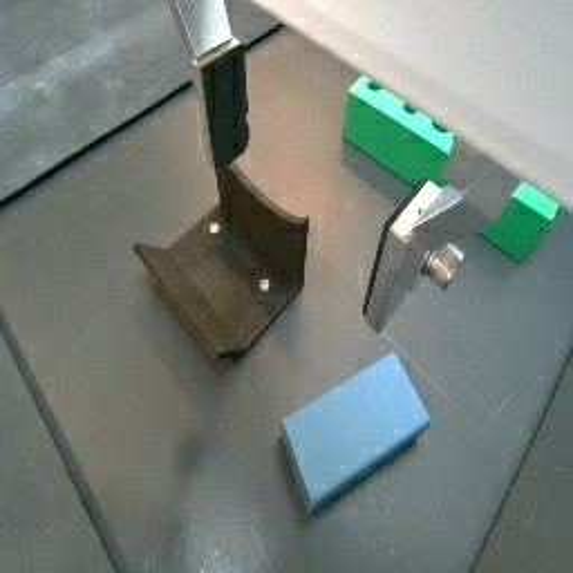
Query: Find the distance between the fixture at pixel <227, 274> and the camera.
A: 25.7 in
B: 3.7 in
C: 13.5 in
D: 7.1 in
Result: C
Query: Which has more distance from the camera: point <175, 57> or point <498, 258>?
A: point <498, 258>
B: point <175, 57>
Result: B
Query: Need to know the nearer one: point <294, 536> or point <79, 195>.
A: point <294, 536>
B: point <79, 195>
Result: A
